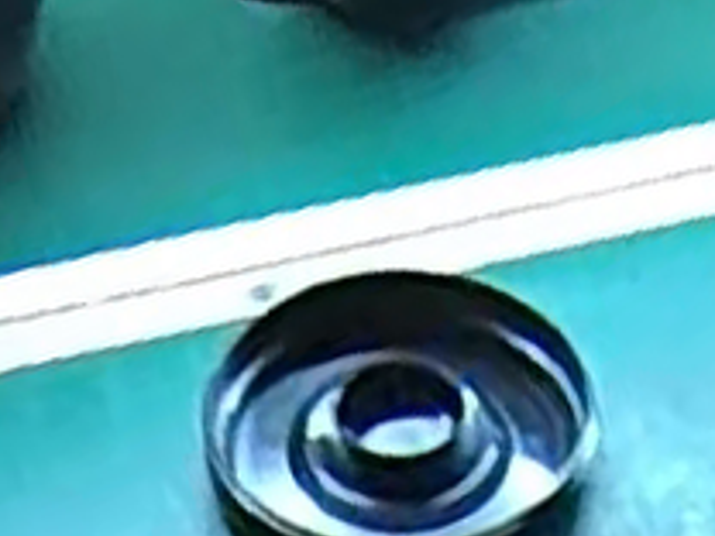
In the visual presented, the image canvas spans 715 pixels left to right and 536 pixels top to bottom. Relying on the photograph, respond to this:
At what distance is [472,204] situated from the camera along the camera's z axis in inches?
30.10

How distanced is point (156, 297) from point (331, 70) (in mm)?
182

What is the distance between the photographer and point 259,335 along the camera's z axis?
696 mm

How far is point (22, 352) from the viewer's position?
0.730m

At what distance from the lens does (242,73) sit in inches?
34.29

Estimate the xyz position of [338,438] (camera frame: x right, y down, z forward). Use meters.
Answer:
(-0.006, 0.055, 0.679)

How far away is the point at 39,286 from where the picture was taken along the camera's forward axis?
737mm

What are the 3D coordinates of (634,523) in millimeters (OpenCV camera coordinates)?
(87, 80, 655)

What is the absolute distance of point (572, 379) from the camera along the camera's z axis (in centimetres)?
66.6

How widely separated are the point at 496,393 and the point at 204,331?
10.3 centimetres

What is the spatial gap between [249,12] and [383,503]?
28.1 centimetres

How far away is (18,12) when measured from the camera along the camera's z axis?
0.890 meters

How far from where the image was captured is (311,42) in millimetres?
877

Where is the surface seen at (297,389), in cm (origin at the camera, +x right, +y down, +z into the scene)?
(-2.0, 4.0, 68.9)

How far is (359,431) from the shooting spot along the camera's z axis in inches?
26.77

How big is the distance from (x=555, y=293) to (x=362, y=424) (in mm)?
93

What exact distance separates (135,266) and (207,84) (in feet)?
0.468
